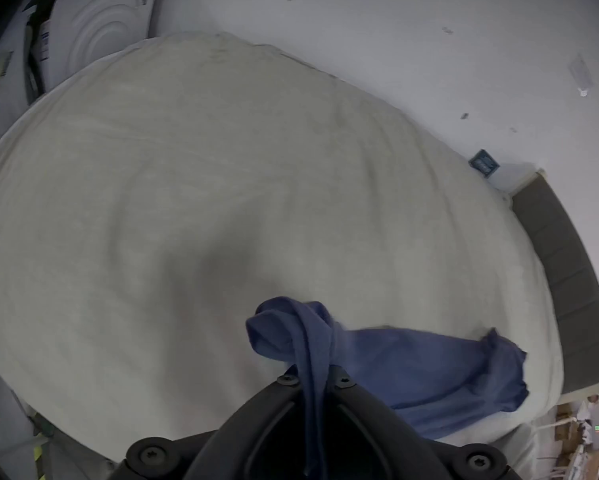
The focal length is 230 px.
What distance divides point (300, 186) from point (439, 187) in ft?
1.41

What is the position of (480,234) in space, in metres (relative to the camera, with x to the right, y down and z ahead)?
(0.507, -0.030, 0.503)

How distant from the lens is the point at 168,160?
0.867 feet

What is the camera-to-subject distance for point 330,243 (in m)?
0.28

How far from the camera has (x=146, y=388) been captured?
138 millimetres

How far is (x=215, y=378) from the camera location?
0.17 metres

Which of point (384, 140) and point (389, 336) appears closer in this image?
point (389, 336)

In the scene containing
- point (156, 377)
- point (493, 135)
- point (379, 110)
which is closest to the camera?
point (156, 377)

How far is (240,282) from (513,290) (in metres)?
0.74

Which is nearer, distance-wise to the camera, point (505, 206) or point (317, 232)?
point (317, 232)

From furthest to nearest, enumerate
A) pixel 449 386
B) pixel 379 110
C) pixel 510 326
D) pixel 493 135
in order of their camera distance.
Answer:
pixel 493 135 → pixel 379 110 → pixel 510 326 → pixel 449 386

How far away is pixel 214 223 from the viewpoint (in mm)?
243

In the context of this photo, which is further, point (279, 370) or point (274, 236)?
point (274, 236)

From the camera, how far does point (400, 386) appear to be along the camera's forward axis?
0.21m

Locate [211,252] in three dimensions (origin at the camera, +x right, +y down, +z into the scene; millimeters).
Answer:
(-92, 12, 225)

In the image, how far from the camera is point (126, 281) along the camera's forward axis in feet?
0.58

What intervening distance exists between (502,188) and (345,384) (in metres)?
1.61

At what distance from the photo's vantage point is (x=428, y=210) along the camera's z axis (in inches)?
16.92

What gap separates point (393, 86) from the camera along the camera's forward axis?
0.83 meters

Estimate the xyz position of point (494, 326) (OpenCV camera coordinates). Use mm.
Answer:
(429, 180, 346)

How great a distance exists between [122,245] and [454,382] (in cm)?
45.9

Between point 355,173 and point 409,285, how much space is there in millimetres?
213
